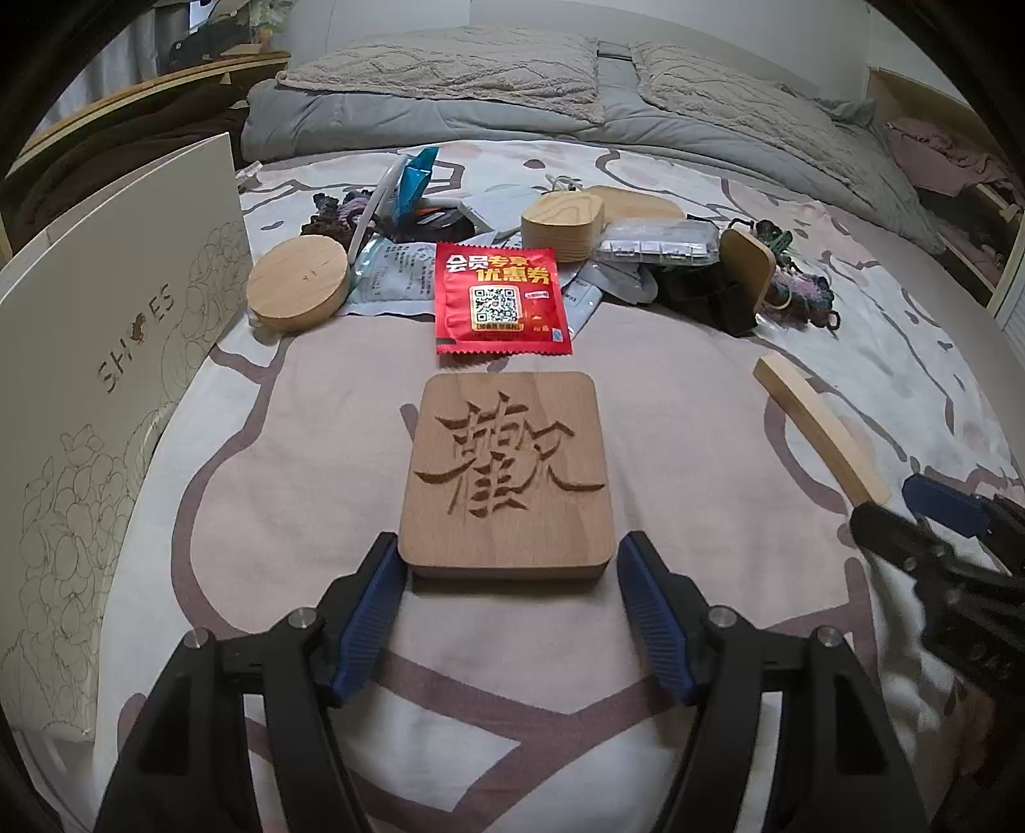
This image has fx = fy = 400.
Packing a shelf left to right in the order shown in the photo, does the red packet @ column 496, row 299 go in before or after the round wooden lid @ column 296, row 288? After.
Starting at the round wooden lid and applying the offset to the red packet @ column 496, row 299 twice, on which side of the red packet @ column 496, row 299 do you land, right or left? Right.
